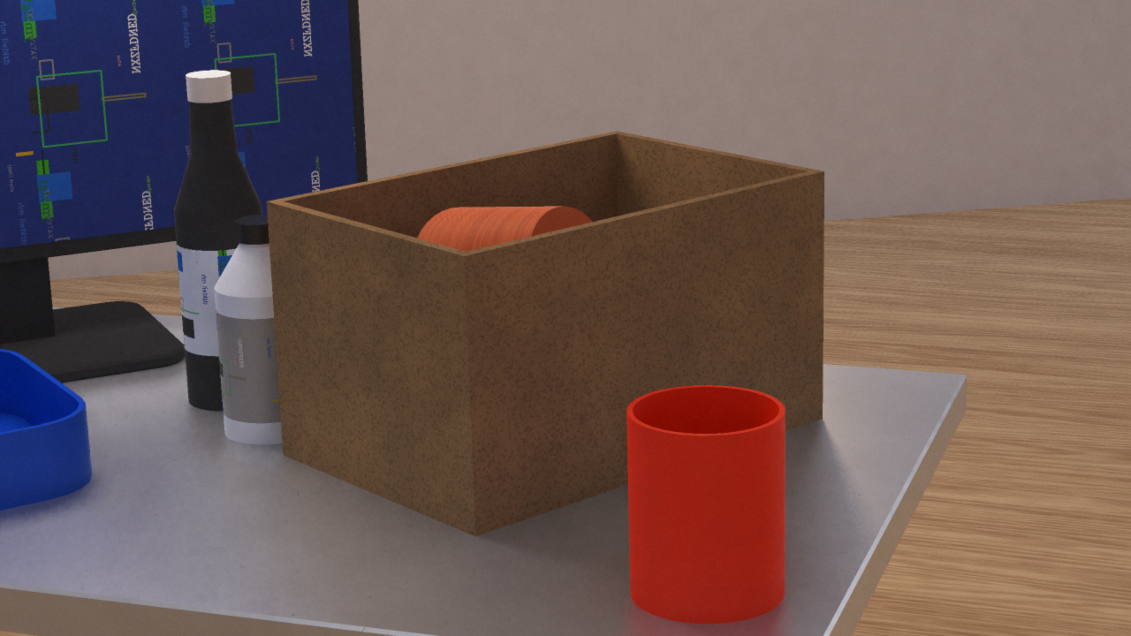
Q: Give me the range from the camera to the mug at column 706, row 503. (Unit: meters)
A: It's 1.14 m away.
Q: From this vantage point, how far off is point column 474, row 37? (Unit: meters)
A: Somewhere near 4.33 m.
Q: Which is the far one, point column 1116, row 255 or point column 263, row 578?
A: Point column 1116, row 255, I'd say.
